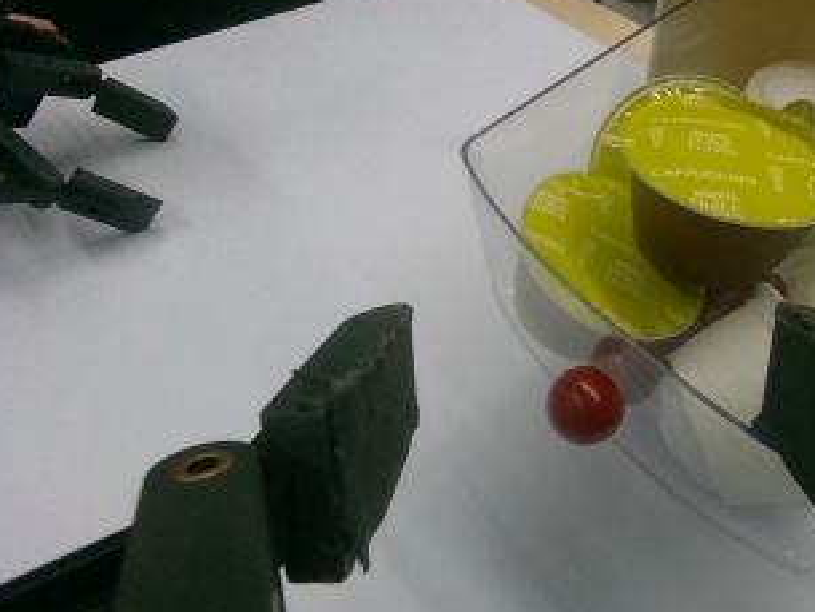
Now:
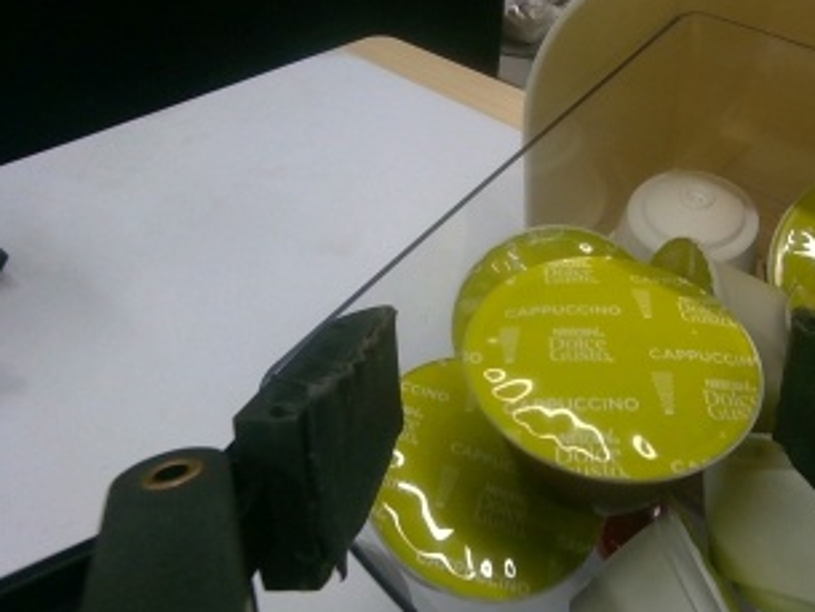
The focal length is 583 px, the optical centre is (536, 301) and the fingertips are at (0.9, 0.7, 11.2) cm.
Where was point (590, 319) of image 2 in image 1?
[720, 130]
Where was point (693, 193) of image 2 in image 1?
[808, 76]
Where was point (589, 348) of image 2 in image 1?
[719, 145]
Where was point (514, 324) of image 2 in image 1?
[660, 125]
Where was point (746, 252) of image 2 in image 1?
out of view
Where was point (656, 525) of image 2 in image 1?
[747, 302]
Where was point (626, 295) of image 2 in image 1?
[750, 120]
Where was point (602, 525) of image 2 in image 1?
[701, 304]
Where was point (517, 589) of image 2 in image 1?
[633, 331]
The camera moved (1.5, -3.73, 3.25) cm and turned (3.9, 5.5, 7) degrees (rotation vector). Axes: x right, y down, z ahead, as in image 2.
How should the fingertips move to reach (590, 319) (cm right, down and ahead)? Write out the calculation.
Match in image 1: (720, 130)
Lens distortion: small
With the camera's turn undone = (720, 130) rotated by (-3.9, -5.5, -7) degrees = (639, 159)
Disparity in y = 159 − 319 = -160 px
Pixels from centre = 159 − 301 = -142 px
Depth = (focal length × move down − pixels from centre × move ahead) / disparity = (583 × (-3.73) − (-142) × 3.25) / (-160) = (-2174.59 − (-461.5)) / (-160) = -1713.09 / (-160) = 10.7 cm
Right of the camera = (x − centre x) × depth / focal length = (590 − 536) × 10.7 / 583 = 1.0 cm
Down from the camera = (y − centre y) × depth / focal length = (319 − 301) × 10.7 / 583 = 0.3 cm
From the fingertips = (right, down, depth) − fingertips = (1.0, 0.3, 10.7) − (0.9, 0.7, 11.2) = (0.1, -0.4, -0.5) cm
Would the fingertips close on that exact spot? yes
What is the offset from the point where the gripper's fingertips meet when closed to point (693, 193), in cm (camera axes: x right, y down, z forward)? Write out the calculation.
Match in image 1: (808, 76)
Lens distortion: small
With the camera's turn undone = (808, 76) rotated by (-3.9, -5.5, -7) degrees = (712, 102)
Disparity in y = 102 − 193 = -91 px
Pixels from centre = 102 − 301 = -199 px
Depth = (focal length × move down − pixels from centre × move ahead) / disparity = (583 × (-3.73) − (-199) × 3.25) / (-91) = (-2174.59 − (-646.75)) / (-91) = -1527.84 / (-91) = 16.8 cm
Right of the camera = (x − centre x) × depth / focal length = (693 − 536) × 16.8 / 583 = 4.5 cm
Down from the camera = (y − centre y) × depth / focal length = (193 − 301) × 16.8 / 583 = -3.1 cm
From the fingertips = (right, down, depth) − fingertips = (4.5, -3.1, 16.8) − (0.9, 0.7, 11.2) = (3.6, -3.8, 5.6) cm
Would the fingertips close on that exact spot? no
